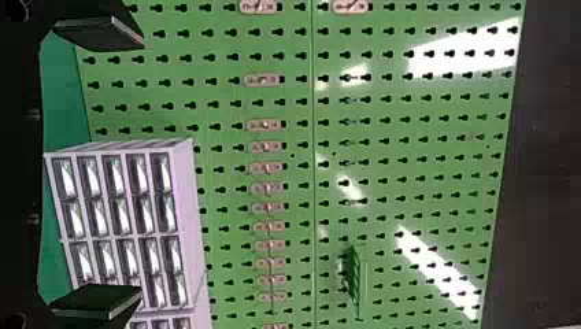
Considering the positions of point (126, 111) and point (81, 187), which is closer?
point (81, 187)

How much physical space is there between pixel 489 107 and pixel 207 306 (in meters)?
0.851

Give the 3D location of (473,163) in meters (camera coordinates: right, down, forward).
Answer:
(0.468, -0.007, 0.743)

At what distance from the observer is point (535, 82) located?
776mm

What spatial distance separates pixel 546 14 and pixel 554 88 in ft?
0.626

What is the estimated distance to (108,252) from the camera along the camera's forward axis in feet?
1.796

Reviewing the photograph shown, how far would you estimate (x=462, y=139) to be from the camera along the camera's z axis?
73.8 centimetres

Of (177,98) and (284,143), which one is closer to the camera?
(177,98)

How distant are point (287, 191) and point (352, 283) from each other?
0.298m

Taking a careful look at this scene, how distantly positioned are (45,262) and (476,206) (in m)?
0.952

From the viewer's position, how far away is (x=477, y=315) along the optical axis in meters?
0.851

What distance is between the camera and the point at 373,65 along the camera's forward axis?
666mm

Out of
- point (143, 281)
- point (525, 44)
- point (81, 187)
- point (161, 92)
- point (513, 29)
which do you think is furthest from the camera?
point (525, 44)

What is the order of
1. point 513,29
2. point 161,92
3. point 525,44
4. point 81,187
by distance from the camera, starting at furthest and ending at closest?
point 525,44, point 513,29, point 161,92, point 81,187

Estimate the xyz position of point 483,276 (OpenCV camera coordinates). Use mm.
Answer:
(553, 312, 833)

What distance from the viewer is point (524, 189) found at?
85.0 centimetres

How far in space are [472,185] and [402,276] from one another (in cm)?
30.0

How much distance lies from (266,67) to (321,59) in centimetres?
12.2

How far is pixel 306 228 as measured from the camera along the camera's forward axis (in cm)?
74.0

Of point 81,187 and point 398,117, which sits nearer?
point 81,187

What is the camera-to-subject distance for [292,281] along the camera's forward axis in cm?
76.9

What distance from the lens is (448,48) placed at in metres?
0.674

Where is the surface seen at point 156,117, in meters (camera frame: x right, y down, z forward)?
(-0.289, -0.108, 0.648)
